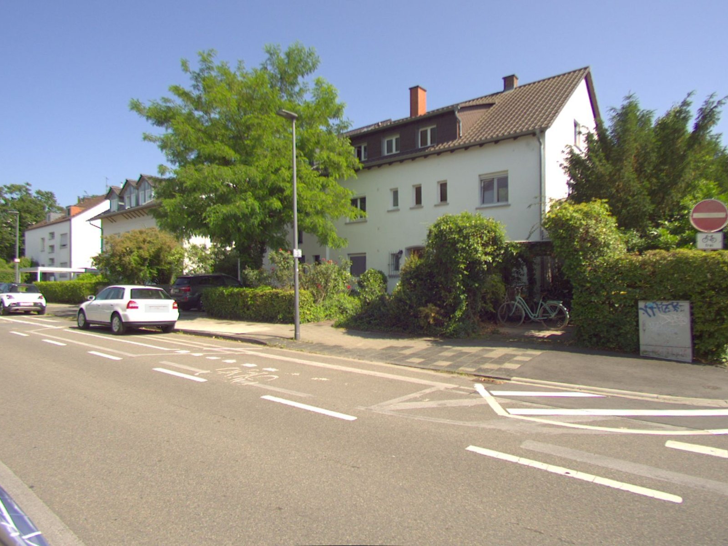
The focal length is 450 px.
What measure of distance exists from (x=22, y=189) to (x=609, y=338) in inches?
3094

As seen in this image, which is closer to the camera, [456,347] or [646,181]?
[456,347]

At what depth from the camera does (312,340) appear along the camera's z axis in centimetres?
1216

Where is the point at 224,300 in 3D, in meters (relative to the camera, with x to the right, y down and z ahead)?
(-5.40, 1.03, 17.42)

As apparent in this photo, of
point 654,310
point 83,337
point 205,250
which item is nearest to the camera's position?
point 654,310

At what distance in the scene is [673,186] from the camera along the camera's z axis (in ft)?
36.9

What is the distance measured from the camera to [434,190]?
18.7 metres

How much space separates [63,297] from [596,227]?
31.9 meters

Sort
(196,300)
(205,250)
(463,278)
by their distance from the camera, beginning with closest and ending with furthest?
1. (463,278)
2. (196,300)
3. (205,250)

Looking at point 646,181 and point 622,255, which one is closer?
point 622,255

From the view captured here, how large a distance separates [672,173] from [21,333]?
63.0ft

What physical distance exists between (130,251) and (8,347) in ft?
49.6

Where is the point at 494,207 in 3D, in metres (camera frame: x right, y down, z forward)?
(4.92, -2.42, 17.27)

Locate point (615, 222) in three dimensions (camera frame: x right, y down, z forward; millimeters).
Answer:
(5196, -1018, 9494)

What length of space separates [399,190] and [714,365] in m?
13.5

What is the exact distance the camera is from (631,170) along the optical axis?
460 inches

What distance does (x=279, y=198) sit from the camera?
662 inches

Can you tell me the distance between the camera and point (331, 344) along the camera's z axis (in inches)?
455

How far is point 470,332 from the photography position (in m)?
11.4

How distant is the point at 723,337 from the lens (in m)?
8.08

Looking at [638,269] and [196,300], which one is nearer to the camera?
[638,269]

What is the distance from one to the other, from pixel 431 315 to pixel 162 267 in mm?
20114

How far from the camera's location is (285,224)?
737 inches
